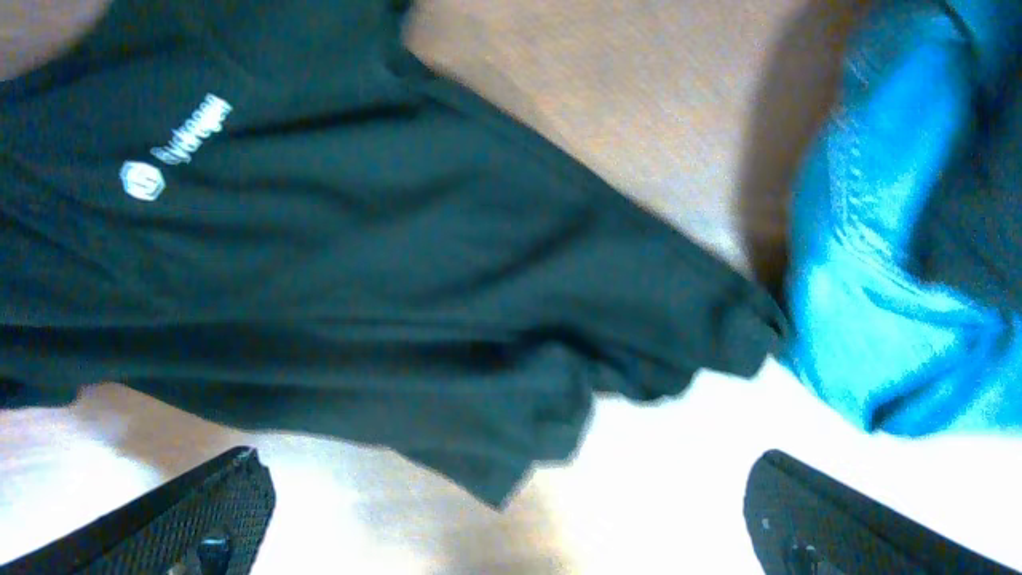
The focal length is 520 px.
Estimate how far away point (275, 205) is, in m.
0.36
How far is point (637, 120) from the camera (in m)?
0.35
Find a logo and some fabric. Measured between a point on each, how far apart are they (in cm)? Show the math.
Logo: at (144, 182), depth: about 35.3 cm
Fabric: at (313, 253), depth: about 36.4 cm
Offset in the image plane: about 12.3 cm
Depth offset = 36.4 - 35.3 = 1.1 cm
Total distance = sqrt(offset in the image plane^2 + depth offset^2) = sqrt(12.3^2 + 1.1^2) = 12.3 cm
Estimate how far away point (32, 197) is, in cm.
34.9
